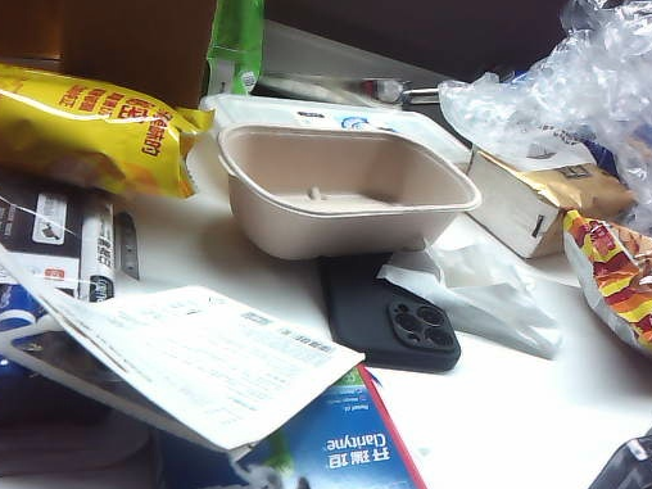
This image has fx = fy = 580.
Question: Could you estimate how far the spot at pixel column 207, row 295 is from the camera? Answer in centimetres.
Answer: 32

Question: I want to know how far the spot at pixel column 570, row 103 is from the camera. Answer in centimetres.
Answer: 52

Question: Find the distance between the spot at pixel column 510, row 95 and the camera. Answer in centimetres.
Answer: 52

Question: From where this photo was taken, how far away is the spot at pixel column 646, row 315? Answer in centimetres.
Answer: 37

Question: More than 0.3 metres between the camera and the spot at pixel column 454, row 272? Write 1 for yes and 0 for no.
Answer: 1

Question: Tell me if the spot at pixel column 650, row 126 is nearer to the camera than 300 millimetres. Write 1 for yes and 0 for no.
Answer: 0

